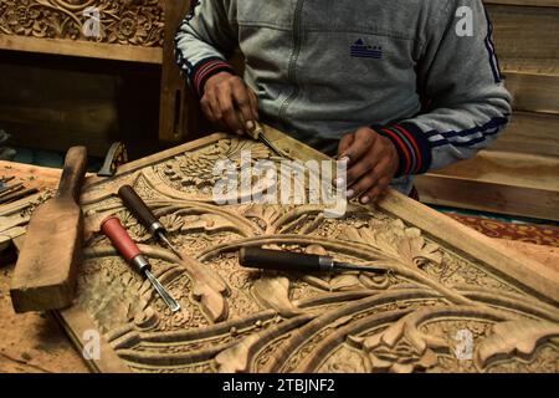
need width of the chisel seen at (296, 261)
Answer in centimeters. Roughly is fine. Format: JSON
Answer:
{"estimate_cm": 3}
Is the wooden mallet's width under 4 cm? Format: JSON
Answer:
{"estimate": false}
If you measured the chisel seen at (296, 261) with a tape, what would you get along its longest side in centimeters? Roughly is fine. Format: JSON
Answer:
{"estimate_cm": 22}
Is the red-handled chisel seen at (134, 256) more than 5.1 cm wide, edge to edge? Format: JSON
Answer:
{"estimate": false}
